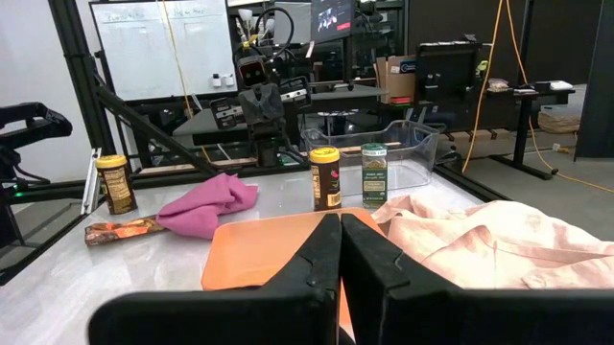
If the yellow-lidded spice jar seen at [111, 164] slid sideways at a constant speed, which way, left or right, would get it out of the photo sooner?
left
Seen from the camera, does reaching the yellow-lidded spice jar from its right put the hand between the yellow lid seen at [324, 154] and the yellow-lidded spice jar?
yes
